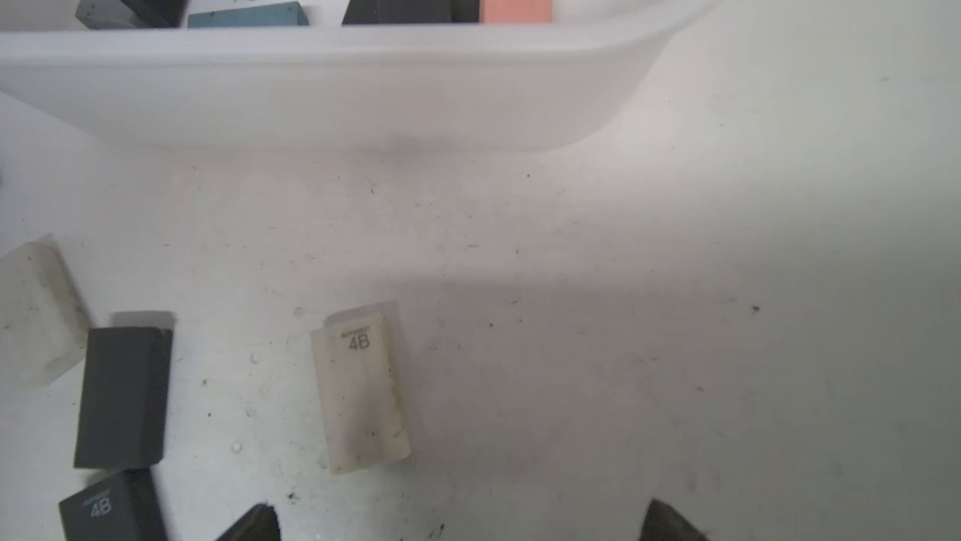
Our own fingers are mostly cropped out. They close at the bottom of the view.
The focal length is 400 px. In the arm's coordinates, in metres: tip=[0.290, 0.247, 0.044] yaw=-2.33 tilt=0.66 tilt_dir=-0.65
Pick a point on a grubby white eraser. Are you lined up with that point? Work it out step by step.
Grubby white eraser: pixel (355, 367)
Going straight down, the gripper lands at: (468, 485)
Error right in the picture ≈ -0.037 m
Error up in the picture ≈ 0.036 m
Picture right, in the arm's axes = (cos(yaw), sin(yaw)) = (cos(-2.33), sin(-2.33)) = (-0.688, -0.725)
Picture up, in the arm's axes = (-sin(yaw), cos(yaw)) = (0.725, -0.688)
Move = error right * picture right + error up * picture up = -0.037 * (-0.688, -0.725) + 0.036 * (0.725, -0.688) = (0.052, 0.002) m
New position = tip + move = (0.290, 0.247) + (0.052, 0.002) = (0.342, 0.249) m
Length of the move = sqrt(0.052^2 + 0.002^2) = 0.052 m
Lined up (within 0.02 m)? 0.052 >= 0.02, so no
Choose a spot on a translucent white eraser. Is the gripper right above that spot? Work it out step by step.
Translucent white eraser: pixel (29, 298)
Going straight down, the gripper lands at: (468, 485)
Error right in the picture ≈ -0.159 m
Error up in the picture ≈ 0.057 m
Picture right, in the arm's axes = (cos(yaw), sin(yaw)) = (cos(-2.33), sin(-2.33)) = (-0.688, -0.725)
Picture up, in the arm's axes = (-sin(yaw), cos(yaw)) = (0.725, -0.688)
Move = error right * picture right + error up * picture up = -0.159 * (-0.688, -0.725) + 0.057 * (0.725, -0.688) = (0.151, 0.076) m
New position = tip + move = (0.290, 0.247) + (0.151, 0.076) = (0.441, 0.323) m
Length of the move = sqrt(0.151^2 + 0.076^2) = 0.169 m
Lined up (within 0.02 m)? 0.169 >= 0.02, so no
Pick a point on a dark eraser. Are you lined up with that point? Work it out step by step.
Dark eraser: pixel (127, 352)
Going straight down, the gripper lands at: (468, 485)
Error right in the picture ≈ -0.119 m
Error up in the picture ≈ 0.039 m
Picture right, in the arm's axes = (cos(yaw), sin(yaw)) = (cos(-2.33), sin(-2.33)) = (-0.688, -0.725)
Picture up, in the arm's axes = (-sin(yaw), cos(yaw)) = (0.725, -0.688)
Move = error right * picture right + error up * picture up = -0.119 * (-0.688, -0.725) + 0.039 * (0.725, -0.688) = (0.110, 0.059) m
New position = tip + move = (0.290, 0.247) + (0.110, 0.059) = (0.400, 0.306) m
Length of the move = sqrt(0.110^2 + 0.059^2) = 0.125 m
Lined up (within 0.02 m)? 0.125 >= 0.02, so no
